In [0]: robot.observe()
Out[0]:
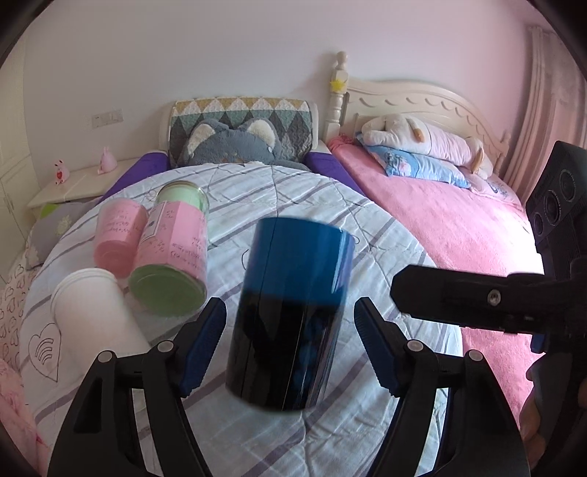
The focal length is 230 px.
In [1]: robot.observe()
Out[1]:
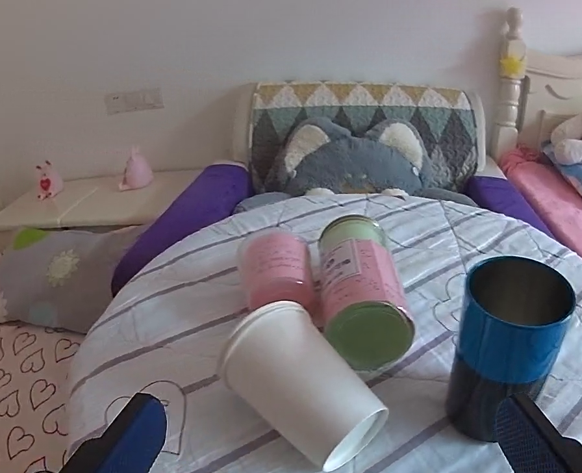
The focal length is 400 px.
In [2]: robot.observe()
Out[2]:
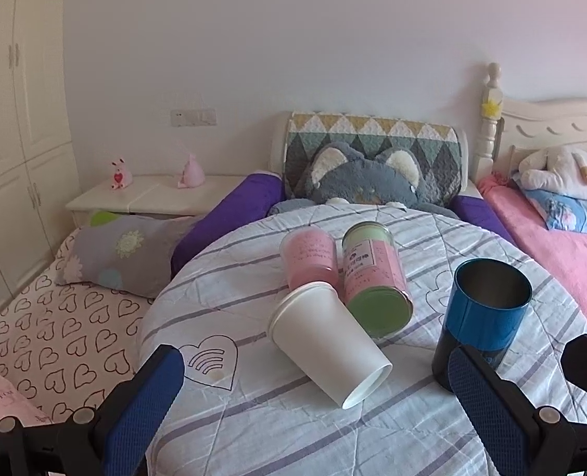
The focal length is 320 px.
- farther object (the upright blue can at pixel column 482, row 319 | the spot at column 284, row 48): The spot at column 284, row 48.
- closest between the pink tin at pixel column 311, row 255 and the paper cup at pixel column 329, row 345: The paper cup.
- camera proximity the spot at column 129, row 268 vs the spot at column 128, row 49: The spot at column 129, row 268.
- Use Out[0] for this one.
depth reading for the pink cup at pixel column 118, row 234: 17 cm.
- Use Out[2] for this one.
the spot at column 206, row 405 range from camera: 23 cm.
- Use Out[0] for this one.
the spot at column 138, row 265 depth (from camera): 14 cm.
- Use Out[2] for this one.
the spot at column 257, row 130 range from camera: 136 cm.
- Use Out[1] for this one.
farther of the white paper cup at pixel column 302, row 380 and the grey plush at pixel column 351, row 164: The grey plush.
